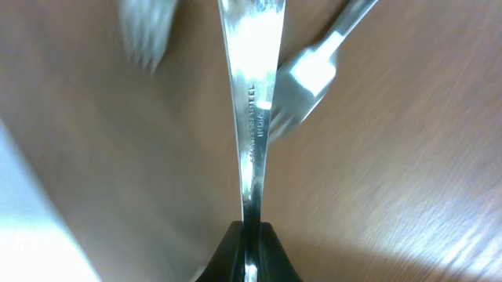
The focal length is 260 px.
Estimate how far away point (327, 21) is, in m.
0.121
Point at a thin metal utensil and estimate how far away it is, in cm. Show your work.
Position in the image: (307, 73)
Edges: (300, 52), (333, 78)
Size in pixels = sqrt((333 - 300)^2 + (78 - 52)^2) = 42 px
True size ≈ 2.2 cm
Distance from the camera = focal length * true size / size in pixels = 260 * 2.2 / 42 = 13.6 cm
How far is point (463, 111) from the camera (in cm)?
12.6
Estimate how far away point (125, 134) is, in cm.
19.9
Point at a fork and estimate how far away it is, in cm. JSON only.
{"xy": [147, 15], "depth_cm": 12.9}
